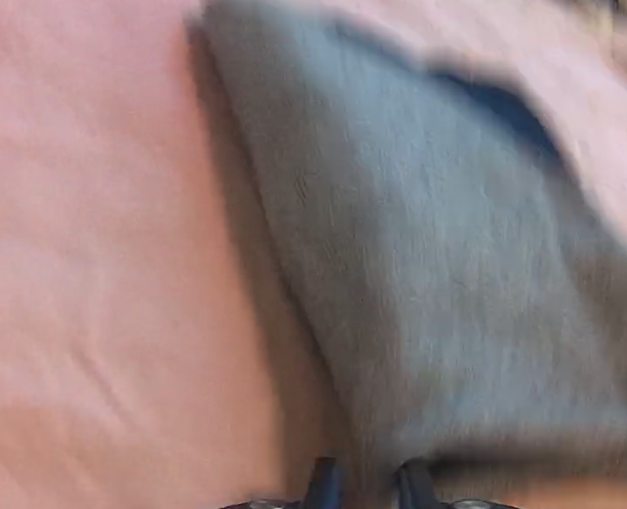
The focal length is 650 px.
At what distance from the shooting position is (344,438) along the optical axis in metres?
0.19

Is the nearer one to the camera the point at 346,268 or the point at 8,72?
the point at 346,268

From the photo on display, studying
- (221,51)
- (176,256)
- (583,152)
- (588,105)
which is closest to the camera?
(176,256)

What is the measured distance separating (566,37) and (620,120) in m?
0.21

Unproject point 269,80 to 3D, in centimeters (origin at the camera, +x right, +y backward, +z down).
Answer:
(-1.8, -25.9, -7.1)

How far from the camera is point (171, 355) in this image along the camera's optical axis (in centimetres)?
18.1

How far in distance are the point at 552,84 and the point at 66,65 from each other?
0.43m

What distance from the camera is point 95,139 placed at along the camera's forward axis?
22.6 centimetres

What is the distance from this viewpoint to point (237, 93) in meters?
0.27

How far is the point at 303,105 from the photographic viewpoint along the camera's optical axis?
238 mm

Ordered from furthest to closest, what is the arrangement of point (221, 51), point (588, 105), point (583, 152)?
point (588, 105), point (583, 152), point (221, 51)

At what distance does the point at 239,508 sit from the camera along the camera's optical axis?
3.85 inches

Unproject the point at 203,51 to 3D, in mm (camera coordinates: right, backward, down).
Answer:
(-54, -306, -99)

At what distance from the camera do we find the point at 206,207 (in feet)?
0.76

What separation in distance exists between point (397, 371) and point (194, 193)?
0.11 meters

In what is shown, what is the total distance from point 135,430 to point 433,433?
0.08 metres

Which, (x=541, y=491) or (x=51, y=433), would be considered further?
(x=541, y=491)

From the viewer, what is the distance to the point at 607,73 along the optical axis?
696 millimetres

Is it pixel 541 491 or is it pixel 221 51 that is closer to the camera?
pixel 541 491

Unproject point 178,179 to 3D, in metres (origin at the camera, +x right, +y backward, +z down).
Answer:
(-0.049, -0.234, -0.027)

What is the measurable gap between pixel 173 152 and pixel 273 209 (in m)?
0.05

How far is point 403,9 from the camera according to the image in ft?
1.61

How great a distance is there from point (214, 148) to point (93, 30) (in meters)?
0.09
